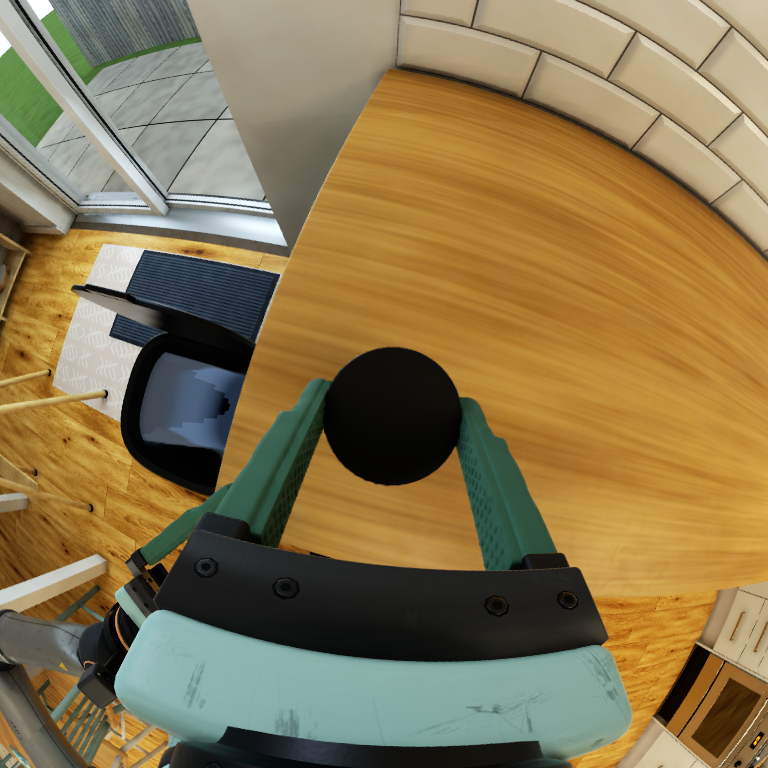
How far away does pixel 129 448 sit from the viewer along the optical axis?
514 millimetres

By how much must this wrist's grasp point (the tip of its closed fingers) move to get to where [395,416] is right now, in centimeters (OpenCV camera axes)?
(0.1, 0.4, -2.0)

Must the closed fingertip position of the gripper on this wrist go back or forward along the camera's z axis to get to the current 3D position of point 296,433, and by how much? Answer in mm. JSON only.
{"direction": "back", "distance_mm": 52}

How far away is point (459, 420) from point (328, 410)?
57 millimetres

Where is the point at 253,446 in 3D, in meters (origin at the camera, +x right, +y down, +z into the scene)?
(-0.118, 0.057, 0.294)

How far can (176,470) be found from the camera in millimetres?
540

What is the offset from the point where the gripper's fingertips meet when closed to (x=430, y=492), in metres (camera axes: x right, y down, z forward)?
(0.037, 0.086, 0.126)

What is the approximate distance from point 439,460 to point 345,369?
2.24 inches

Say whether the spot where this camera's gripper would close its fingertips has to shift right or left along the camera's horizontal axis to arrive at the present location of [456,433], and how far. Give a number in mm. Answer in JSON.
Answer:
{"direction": "right", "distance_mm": 27}

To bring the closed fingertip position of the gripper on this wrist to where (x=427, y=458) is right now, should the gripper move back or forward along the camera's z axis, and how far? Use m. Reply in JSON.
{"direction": "back", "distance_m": 0.022}

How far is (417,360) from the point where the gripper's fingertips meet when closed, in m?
0.028

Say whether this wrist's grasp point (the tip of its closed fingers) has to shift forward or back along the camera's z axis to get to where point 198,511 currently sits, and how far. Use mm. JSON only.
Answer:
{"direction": "forward", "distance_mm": 29}

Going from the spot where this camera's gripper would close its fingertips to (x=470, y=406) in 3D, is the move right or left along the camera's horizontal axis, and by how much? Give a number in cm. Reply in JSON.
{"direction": "right", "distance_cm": 3.5}

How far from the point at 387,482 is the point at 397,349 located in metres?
0.058

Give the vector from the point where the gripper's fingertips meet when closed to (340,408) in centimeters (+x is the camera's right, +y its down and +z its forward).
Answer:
(-2.3, 0.1, -2.1)

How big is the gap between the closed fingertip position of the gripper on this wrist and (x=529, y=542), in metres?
0.101

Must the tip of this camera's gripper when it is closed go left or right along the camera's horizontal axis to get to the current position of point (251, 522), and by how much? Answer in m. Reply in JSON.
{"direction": "left", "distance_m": 0.036}

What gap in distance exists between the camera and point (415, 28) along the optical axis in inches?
11.51

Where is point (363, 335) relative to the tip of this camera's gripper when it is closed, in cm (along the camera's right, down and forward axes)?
(-2.3, -5.4, 14.3)

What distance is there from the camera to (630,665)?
1056 mm
